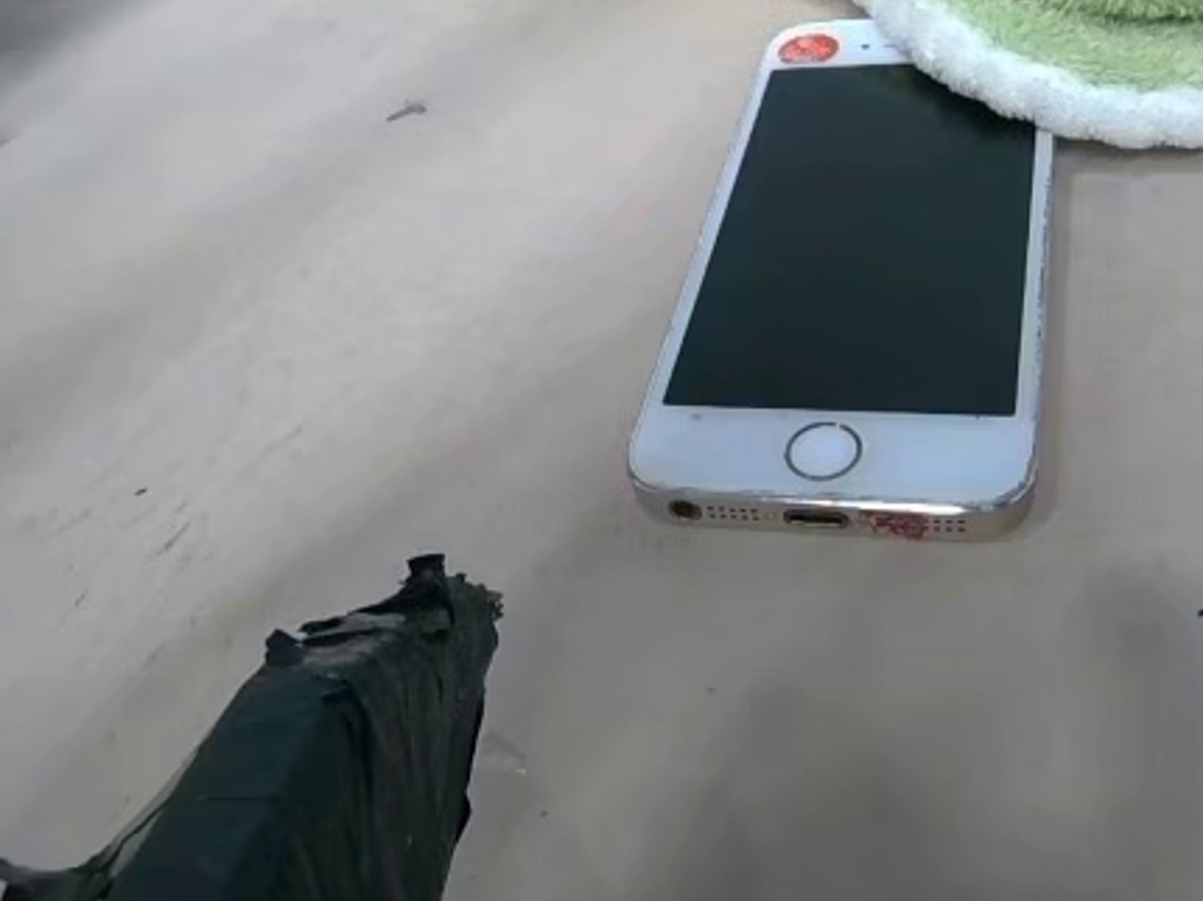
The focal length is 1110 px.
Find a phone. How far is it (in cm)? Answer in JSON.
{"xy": [846, 381], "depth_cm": 15.5}
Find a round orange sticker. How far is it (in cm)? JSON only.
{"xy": [809, 46], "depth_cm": 21.0}
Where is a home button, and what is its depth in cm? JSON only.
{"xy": [821, 451], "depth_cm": 14.8}
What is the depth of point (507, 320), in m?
0.186
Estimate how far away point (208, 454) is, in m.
0.178
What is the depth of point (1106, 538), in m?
0.137
